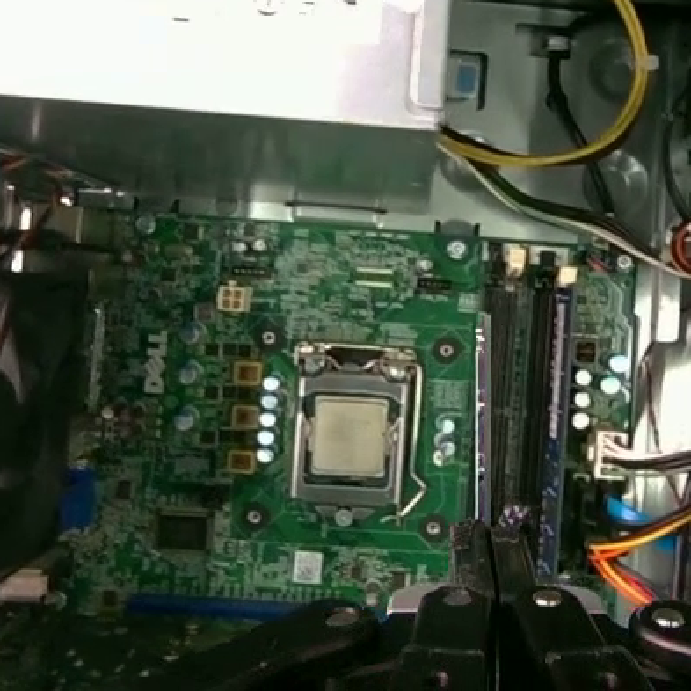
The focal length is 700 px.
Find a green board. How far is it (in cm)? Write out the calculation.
Position in the image: (211, 305)
Opposite edges: (88, 411), (472, 436)
Apparent size = √((472 - 88)² + (436 - 411)²) = 385 px
Actual size ≈ 16.2 cm
Depth = focal length · actual size / apparent size = 700 · 16.2 / 385 = 29.5 cm
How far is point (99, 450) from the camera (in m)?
0.290
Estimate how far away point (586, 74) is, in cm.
31.7
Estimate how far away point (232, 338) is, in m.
0.295
